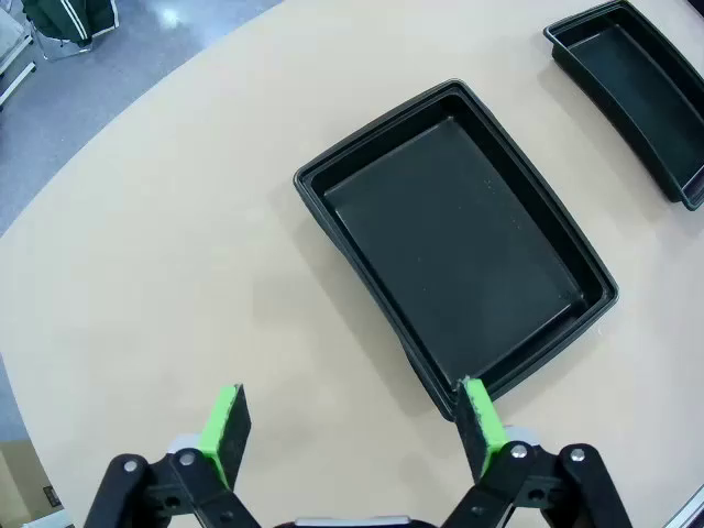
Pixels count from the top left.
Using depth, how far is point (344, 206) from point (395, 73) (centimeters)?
12.3
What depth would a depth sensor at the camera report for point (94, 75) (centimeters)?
144.1
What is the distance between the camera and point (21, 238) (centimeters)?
31.7
